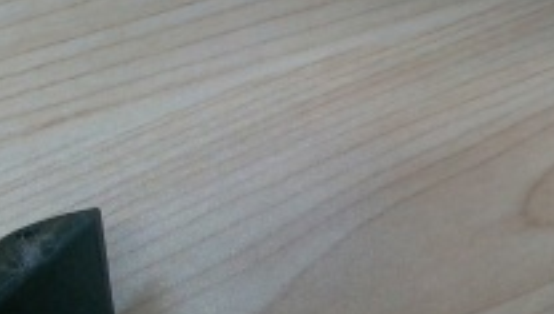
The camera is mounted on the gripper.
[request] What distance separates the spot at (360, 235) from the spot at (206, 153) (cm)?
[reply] 3.4 centimeters
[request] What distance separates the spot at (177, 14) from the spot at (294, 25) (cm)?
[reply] 2.6 centimeters
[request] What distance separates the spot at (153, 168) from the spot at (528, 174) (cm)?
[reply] 7.1 centimeters
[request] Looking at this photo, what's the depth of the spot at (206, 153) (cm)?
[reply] 11.4 centimeters
